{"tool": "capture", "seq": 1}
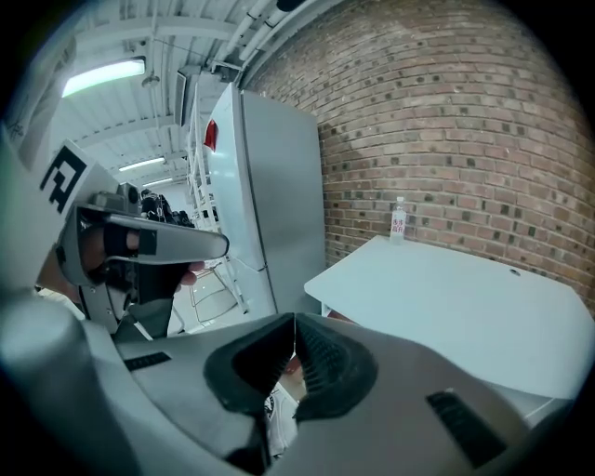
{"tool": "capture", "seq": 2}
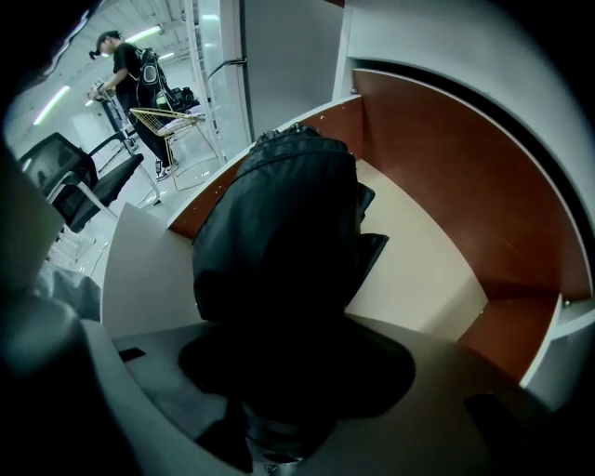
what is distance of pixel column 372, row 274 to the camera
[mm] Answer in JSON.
{"value_mm": 137}

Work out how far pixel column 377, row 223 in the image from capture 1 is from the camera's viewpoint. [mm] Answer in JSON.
{"value_mm": 718}

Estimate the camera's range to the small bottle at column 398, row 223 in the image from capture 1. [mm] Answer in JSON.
{"value_mm": 542}

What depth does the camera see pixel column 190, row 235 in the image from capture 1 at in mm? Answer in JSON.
{"value_mm": 100}

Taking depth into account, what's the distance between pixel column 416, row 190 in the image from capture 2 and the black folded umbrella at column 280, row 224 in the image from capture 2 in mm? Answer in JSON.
{"value_mm": 171}

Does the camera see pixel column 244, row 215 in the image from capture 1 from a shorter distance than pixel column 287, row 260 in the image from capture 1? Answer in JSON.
{"value": true}

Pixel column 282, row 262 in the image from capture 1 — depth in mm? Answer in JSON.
{"value_mm": 729}

